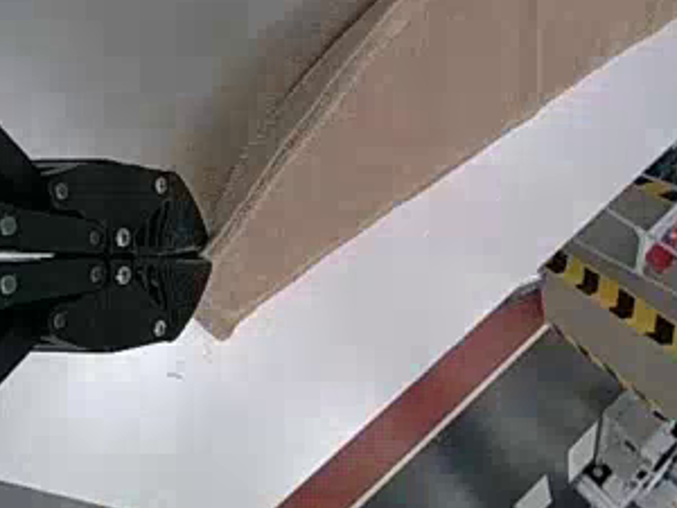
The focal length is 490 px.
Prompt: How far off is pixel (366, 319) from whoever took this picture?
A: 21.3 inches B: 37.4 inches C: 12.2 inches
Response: A

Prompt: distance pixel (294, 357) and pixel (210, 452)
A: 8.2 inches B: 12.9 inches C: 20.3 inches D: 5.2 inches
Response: D

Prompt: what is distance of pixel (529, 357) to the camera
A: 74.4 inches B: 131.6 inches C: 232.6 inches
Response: B

